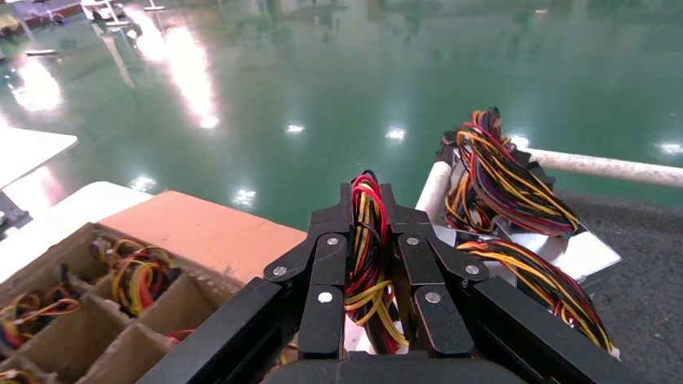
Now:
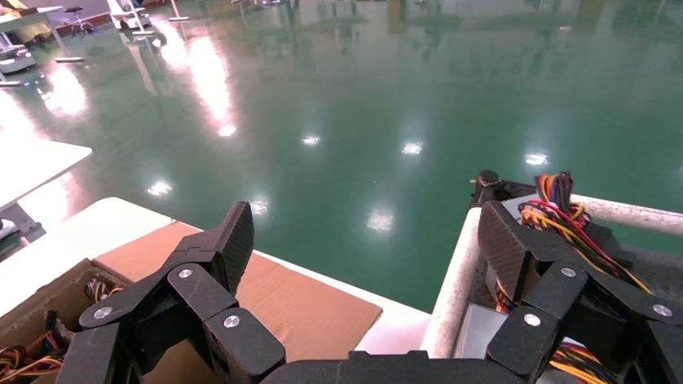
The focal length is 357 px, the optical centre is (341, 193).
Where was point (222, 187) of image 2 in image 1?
[208, 175]
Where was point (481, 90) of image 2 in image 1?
[458, 73]
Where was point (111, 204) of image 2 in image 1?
[99, 186]
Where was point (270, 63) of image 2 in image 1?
[251, 51]
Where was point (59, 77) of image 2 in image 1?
[31, 70]
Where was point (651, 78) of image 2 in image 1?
[618, 58]
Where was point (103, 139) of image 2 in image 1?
[82, 133]
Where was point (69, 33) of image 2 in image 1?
[39, 25]
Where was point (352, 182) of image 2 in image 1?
[335, 165]
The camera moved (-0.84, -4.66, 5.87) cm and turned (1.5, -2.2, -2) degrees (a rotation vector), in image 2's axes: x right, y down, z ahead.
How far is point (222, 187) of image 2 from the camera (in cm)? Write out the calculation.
Same point in image 1: (208, 175)
Lens distortion: small
Corrected for the turn = (208, 175) rotated by (-1.5, 2.2, 2) degrees = (224, 180)
Parallax in y = 180 - 187 = -7 px, too small to triangulate
Depth by eye ~ 216.9 cm
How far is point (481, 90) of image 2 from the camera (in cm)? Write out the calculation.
Same point in image 1: (458, 73)
Lens distortion: small
Corrected for the turn = (458, 73) rotated by (-1.5, 2.2, 2) degrees = (476, 86)
Parallax in x = 476 - 481 = -5 px, too small to triangulate
Depth by eye ~ 277.8 cm
